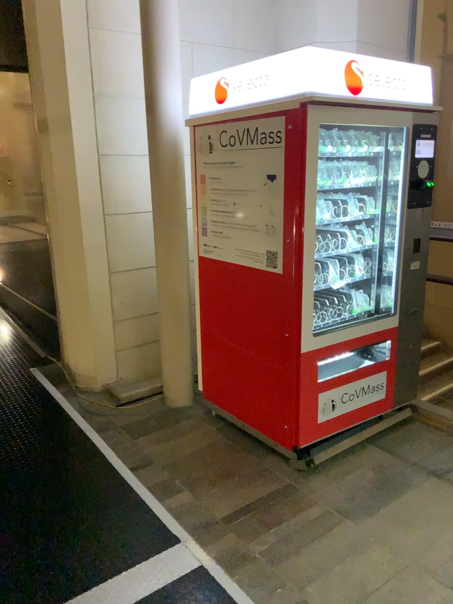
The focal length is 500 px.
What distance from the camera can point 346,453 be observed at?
2.78 meters

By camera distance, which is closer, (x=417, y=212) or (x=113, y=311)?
(x=417, y=212)

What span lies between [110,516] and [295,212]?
1606mm

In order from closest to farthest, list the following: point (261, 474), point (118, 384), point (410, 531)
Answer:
point (410, 531), point (261, 474), point (118, 384)

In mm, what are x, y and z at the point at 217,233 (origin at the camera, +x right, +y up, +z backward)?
(-48, 353, -2865)

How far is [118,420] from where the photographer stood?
3215 millimetres

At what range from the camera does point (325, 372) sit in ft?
9.09

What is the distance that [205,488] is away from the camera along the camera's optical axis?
2.51m

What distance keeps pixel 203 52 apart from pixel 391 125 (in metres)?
1.70

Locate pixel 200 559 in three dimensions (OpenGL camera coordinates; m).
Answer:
(-0.10, -1.06, -2.01)

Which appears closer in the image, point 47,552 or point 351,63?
point 47,552

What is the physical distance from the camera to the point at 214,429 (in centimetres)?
311

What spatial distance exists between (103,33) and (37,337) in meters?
2.32

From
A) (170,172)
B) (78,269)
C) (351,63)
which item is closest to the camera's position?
(351,63)

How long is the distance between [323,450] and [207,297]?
43.5 inches

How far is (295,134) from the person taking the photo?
2246 millimetres

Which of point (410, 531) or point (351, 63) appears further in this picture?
point (351, 63)

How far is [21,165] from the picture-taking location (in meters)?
4.14

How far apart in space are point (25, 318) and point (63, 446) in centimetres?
184

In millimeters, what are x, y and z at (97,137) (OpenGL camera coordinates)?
(-849, 1045, -3303)

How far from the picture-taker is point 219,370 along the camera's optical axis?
3.09 m

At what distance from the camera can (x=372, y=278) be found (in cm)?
382

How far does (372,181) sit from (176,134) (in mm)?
1625
